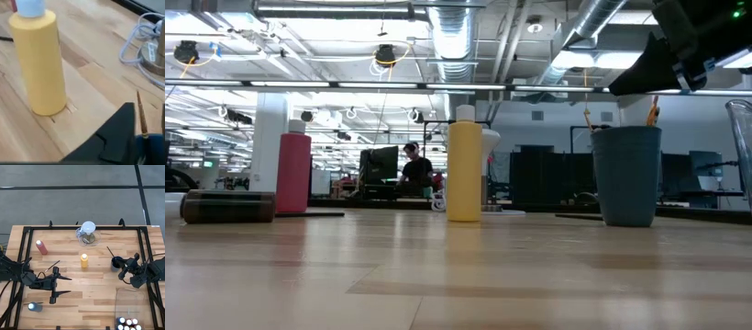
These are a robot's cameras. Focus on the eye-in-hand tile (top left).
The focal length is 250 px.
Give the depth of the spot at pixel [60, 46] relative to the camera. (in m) About 0.477 metres.
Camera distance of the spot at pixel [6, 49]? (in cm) About 47.7 centimetres.
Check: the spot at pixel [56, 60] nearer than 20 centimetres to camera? No.
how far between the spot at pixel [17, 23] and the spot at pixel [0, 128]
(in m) About 0.146 metres.
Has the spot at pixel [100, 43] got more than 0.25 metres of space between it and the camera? Yes.
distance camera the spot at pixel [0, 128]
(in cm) About 34.1 centimetres.
